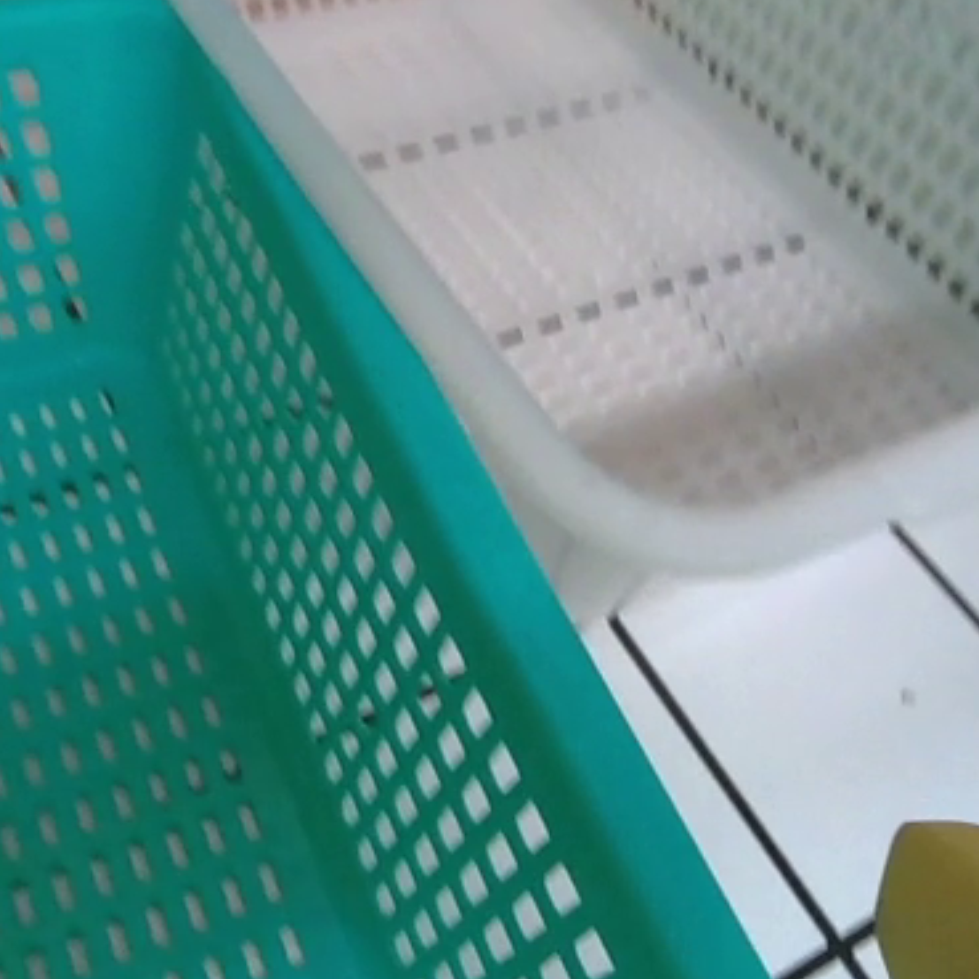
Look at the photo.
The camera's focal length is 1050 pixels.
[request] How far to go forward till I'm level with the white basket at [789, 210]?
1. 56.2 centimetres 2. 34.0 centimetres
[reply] 2. 34.0 centimetres
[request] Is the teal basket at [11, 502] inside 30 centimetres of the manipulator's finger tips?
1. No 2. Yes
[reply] 2. Yes
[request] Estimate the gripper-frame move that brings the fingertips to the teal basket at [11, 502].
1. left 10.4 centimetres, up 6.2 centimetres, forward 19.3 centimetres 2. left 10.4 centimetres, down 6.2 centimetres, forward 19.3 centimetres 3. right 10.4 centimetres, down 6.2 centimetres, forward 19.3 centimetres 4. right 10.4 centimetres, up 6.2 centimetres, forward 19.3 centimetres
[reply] 2. left 10.4 centimetres, down 6.2 centimetres, forward 19.3 centimetres
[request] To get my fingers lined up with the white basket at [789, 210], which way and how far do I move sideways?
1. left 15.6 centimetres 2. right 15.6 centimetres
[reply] 2. right 15.6 centimetres
